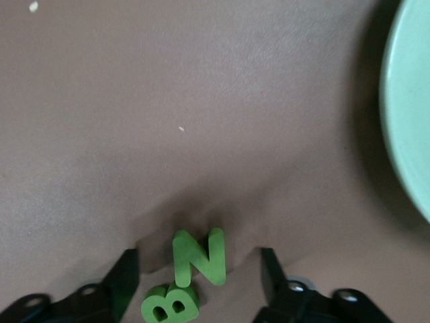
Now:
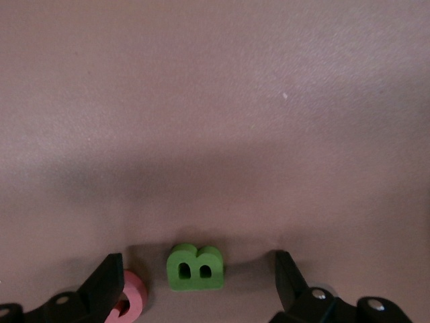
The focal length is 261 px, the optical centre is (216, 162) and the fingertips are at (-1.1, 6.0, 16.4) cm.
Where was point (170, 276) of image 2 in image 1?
[148, 320]
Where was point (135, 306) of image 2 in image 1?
out of view
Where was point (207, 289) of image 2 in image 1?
[186, 321]
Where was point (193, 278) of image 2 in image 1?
[170, 316]
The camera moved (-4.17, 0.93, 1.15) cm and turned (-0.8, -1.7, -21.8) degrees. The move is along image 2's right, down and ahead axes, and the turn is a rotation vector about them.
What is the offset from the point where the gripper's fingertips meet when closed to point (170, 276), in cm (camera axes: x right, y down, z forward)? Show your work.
Match in image 1: (148, 320)
Lens distortion: small
With the camera's turn undone = (148, 320) rotated by (0.8, 1.7, 21.8) degrees = (105, 279)
Shift in x = 105 − 170 = -65 px
Pixels from centre = 105 − 216 = -111 px
Depth = (focal length × move right − pixels from centre × move ahead) / shift = (261 × (-4.17) − (-111) × 1.15) / (-65) = (-1088.37 − (-127.65)) / (-65) = -960.72 / (-65) = 14.8 cm
Right of the camera = (x − centre x) × depth / focal length = (170 − 216) × 14.8 / 261 = -2.6 cm
Down from the camera = (y − centre y) × depth / focal length = (276 − 162) × 14.8 / 261 = 6.5 cm
From the fingertips = (right, down, depth) − fingertips = (-2.6, 6.5, 14.8) − (-1.1, 6.0, 16.4) = (-1.5, 0.5, -1.6) cm
Is that point where the fingertips would close? yes
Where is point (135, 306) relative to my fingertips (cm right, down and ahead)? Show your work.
Match in image 1: out of view, so can't triangulate
Estimated depth ≈ 15.1 cm
Right of the camera = (x − centre x) × depth / focal length = (135 − 216) × 15.1 / 261 = -4.7 cm
Down from the camera = (y − centre y) × depth / focal length = (306 − 162) × 15.1 / 261 = 8.3 cm
From the fingertips = (right, down, depth) − fingertips = (-4.7, 8.3, 15.1) − (-1.1, 6.0, 16.4) = (-3.6, 2.3, -1.3) cm
Is that point where the fingertips would close? no
